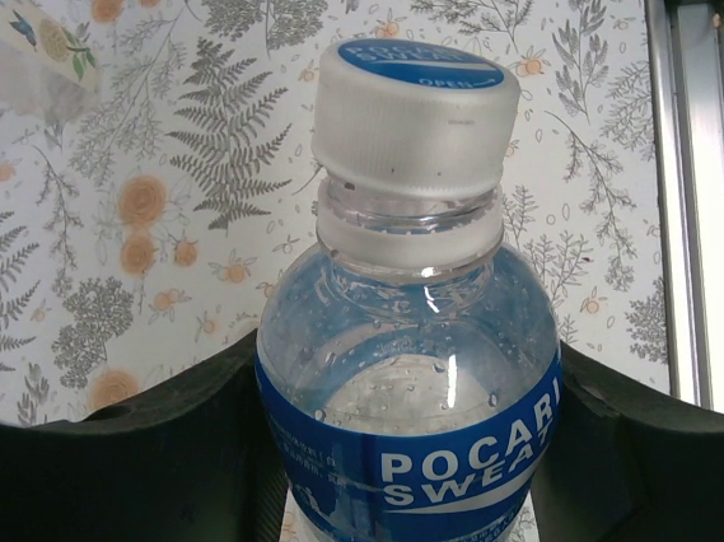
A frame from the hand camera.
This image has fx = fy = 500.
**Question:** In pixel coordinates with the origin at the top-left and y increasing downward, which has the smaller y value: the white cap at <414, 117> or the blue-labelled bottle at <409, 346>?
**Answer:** The white cap

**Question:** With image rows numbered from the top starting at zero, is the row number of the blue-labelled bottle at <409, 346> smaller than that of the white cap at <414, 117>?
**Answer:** No

